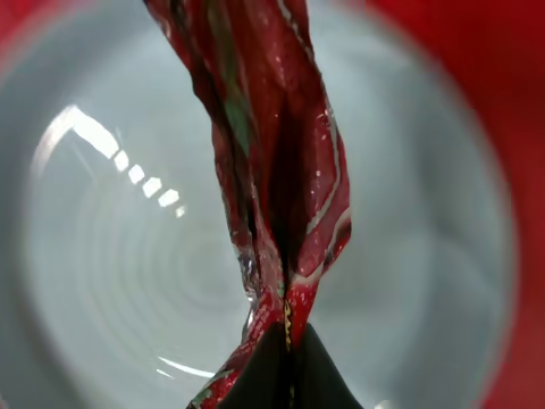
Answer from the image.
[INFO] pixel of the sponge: no sponge in this image
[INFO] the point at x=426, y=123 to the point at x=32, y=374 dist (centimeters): 17.0
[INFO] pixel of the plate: x=101, y=250
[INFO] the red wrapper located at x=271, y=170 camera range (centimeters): 9.1
